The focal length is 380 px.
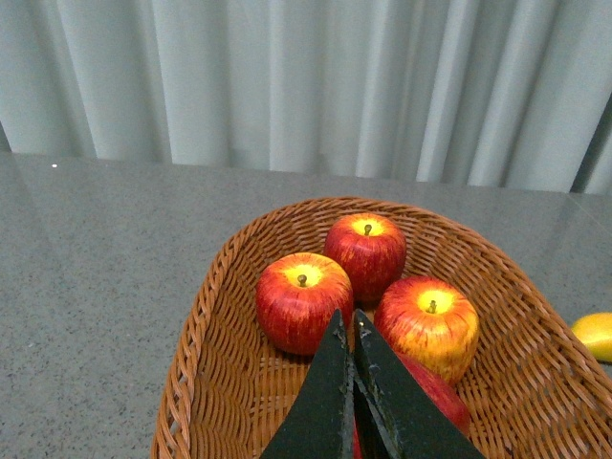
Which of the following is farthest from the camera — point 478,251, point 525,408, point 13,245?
point 13,245

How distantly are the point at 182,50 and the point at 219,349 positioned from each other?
461 millimetres

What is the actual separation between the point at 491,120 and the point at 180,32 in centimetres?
46.3

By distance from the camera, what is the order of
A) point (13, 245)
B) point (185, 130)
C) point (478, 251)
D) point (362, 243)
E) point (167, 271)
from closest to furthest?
point (362, 243)
point (478, 251)
point (167, 271)
point (13, 245)
point (185, 130)

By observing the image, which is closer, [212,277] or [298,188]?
[212,277]

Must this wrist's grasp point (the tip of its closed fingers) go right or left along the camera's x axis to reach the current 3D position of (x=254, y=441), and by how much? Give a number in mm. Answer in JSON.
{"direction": "left", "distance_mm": 40}

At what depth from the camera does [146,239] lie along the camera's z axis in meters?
0.439

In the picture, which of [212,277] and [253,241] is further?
[253,241]

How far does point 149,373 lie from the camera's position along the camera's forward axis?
0.281m

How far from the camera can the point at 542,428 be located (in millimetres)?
219

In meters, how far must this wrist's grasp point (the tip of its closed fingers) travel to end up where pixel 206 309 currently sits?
0.166

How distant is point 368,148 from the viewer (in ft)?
1.964

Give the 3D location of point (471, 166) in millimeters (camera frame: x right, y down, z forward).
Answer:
(269, -111, 616)

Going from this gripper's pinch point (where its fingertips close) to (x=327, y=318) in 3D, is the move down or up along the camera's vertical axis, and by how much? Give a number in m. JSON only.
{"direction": "down", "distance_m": 0.033}

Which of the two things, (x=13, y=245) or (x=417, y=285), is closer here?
(x=417, y=285)

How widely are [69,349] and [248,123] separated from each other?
44.6cm

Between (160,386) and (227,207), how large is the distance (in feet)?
0.911

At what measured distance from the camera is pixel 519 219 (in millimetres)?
516

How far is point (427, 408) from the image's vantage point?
64mm

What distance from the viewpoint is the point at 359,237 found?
299 millimetres

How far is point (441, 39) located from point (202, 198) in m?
0.396

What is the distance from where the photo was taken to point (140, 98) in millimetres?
622

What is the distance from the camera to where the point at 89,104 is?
1.945 ft

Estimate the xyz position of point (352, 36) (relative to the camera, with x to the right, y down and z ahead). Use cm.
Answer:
(6.6, -28.5, 54.5)

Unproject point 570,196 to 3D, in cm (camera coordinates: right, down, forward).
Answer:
(41.2, -6.0, 58.9)

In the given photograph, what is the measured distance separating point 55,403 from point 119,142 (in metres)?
0.484

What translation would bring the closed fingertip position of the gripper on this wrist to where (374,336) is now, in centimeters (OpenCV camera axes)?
(0.6, 0.1, -1.7)
